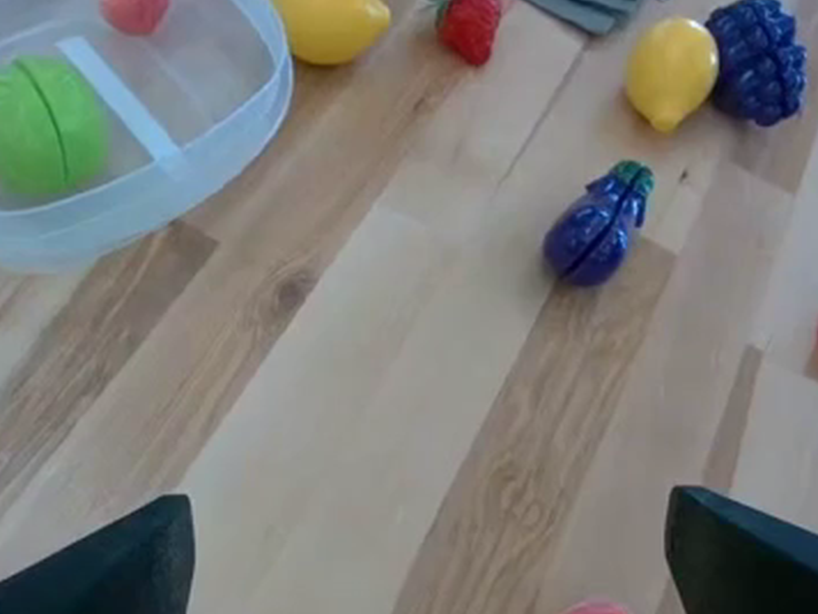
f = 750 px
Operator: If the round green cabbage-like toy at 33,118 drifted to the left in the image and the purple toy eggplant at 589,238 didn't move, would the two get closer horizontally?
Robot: no
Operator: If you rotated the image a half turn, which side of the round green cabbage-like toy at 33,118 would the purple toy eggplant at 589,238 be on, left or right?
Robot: left
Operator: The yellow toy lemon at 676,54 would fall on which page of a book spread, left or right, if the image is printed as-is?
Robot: right
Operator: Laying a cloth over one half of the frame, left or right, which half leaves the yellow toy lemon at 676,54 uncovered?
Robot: left
